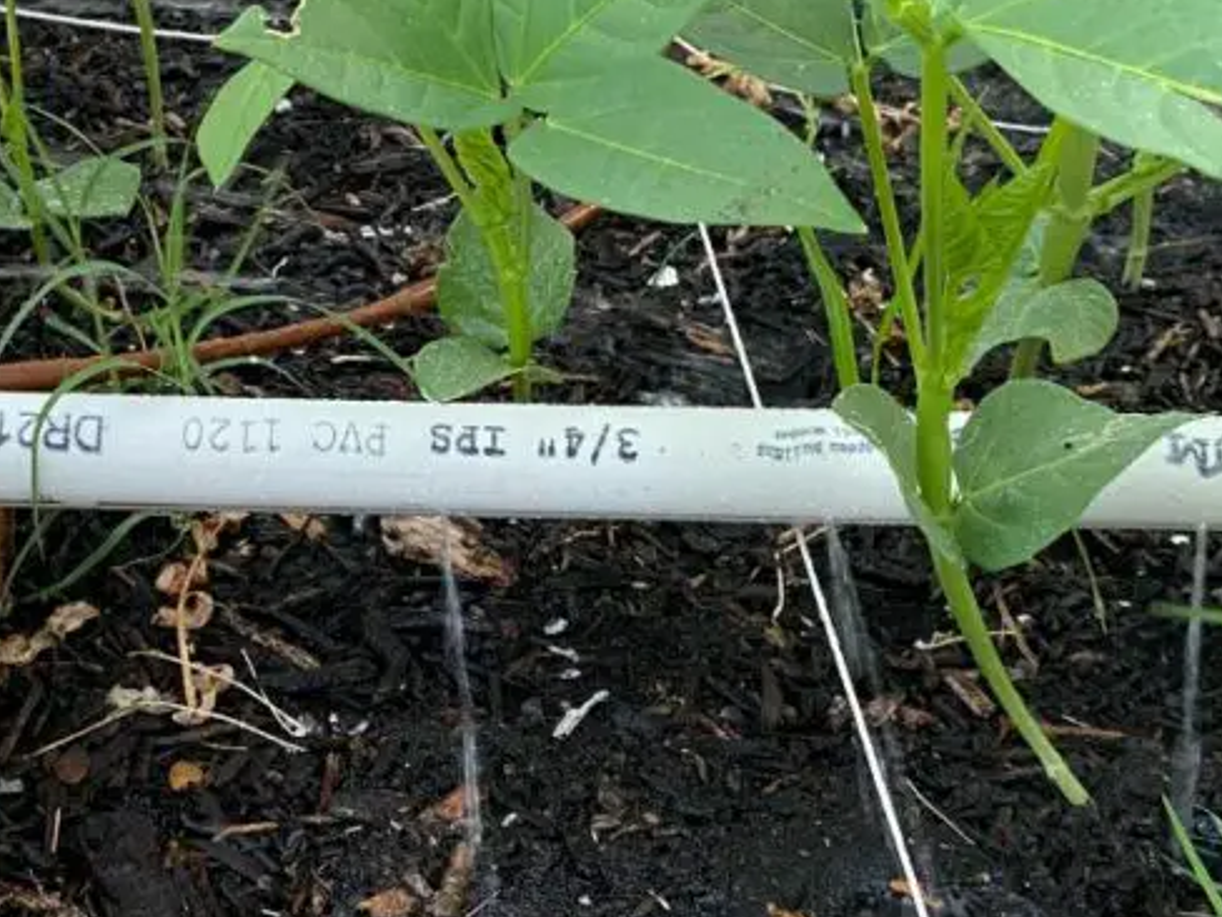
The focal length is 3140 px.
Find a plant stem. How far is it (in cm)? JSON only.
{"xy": [937, 409], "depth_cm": 68.1}
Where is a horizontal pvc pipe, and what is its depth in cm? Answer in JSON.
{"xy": [619, 469], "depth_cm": 76.9}
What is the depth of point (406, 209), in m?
0.960
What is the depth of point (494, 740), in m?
0.770
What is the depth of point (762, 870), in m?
0.735
